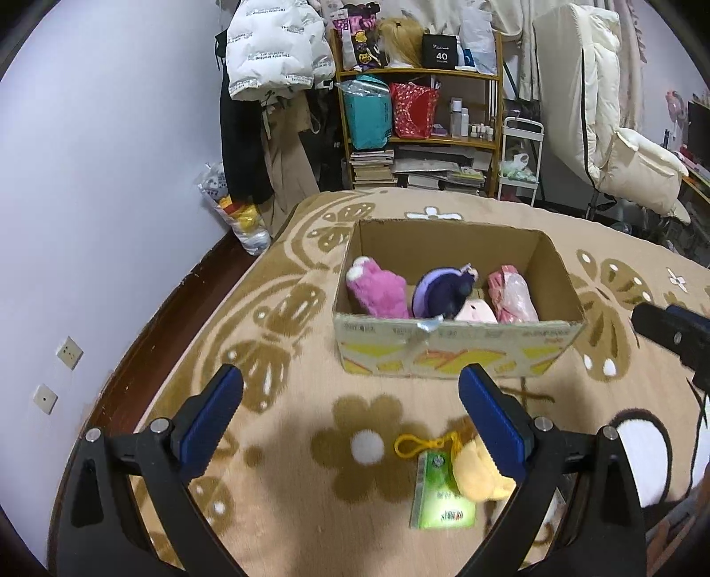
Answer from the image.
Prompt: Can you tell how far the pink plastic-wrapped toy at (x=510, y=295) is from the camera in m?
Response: ~0.288 m

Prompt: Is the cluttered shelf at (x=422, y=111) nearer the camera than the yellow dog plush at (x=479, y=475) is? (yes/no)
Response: no

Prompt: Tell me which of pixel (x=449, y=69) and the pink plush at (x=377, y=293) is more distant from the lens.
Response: pixel (x=449, y=69)

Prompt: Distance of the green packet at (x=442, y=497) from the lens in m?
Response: ~0.166 m

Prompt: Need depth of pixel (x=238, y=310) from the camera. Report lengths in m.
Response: ~0.397 m

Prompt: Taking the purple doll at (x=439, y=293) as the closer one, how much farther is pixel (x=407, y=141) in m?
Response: ~0.842 m

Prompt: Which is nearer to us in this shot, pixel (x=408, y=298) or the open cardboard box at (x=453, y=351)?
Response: the open cardboard box at (x=453, y=351)

